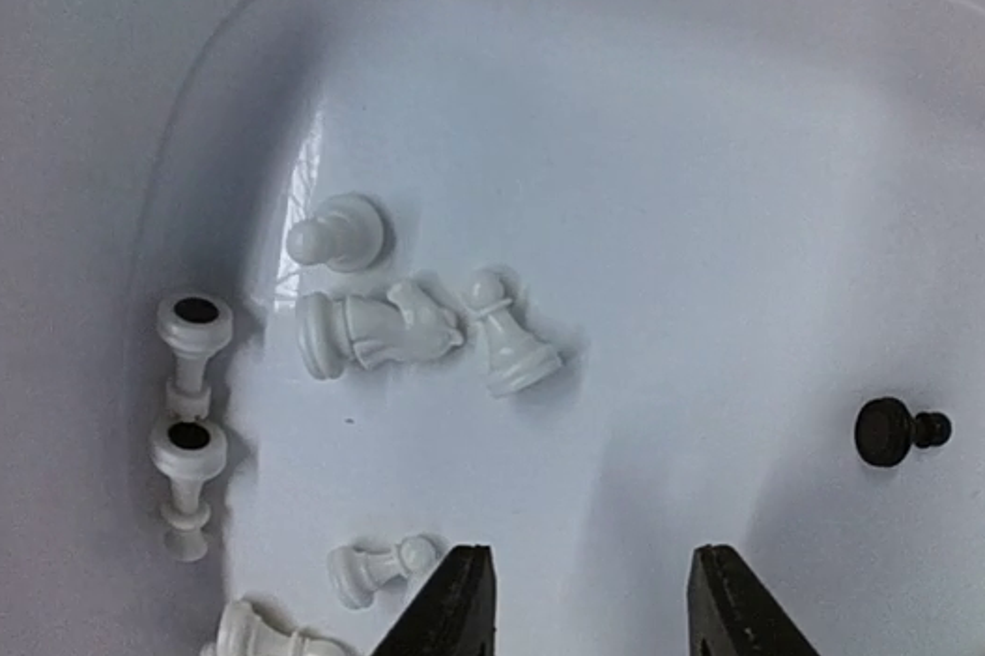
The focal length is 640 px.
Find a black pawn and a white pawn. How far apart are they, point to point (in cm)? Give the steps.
Black pawn: pixel (890, 430), depth ≈ 12.2 cm
White pawn: pixel (524, 361), depth ≈ 12.8 cm
Difference in the image plane ≈ 8.0 cm
Depth difference = 12.8 - 12.2 = 0.6 cm
Straight-line distance = √(difference in the image plane² + depth difference²) = √(8.0² + 0.6²) = 8.0 cm
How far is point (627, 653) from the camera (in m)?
0.140
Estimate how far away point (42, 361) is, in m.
0.088
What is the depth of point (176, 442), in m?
0.117
